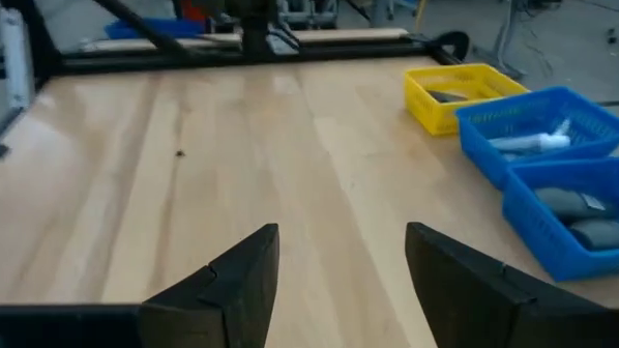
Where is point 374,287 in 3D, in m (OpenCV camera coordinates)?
(0.056, 0.099, 0.289)

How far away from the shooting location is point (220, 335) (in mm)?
57

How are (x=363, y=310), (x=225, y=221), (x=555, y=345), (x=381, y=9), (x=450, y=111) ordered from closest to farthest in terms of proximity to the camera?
1. (x=555, y=345)
2. (x=363, y=310)
3. (x=225, y=221)
4. (x=450, y=111)
5. (x=381, y=9)

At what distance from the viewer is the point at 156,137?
1.499 ft

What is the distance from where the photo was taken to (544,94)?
436mm

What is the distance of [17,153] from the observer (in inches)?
16.43

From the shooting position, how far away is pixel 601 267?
27.1 centimetres

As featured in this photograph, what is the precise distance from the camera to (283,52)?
2.202ft

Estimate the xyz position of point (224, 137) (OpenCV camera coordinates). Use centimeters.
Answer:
(-11.8, -5.0, 46.3)

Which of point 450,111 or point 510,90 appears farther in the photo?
point 510,90

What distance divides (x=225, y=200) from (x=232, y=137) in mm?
125

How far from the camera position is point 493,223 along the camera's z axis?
352 millimetres

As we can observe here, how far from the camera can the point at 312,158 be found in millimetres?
431

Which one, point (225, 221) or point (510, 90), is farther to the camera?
point (510, 90)

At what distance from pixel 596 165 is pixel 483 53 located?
10.525 feet

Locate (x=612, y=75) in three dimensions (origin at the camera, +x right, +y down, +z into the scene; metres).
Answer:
(2.573, -0.840, 2.827)

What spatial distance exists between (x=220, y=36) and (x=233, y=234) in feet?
1.798

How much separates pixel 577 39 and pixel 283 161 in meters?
4.370

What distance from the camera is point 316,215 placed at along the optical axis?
35.4 cm

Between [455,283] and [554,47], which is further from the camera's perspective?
[554,47]

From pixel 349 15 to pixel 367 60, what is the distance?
2.943 m

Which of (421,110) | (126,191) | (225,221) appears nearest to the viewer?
(225,221)

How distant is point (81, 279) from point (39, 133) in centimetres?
28.1
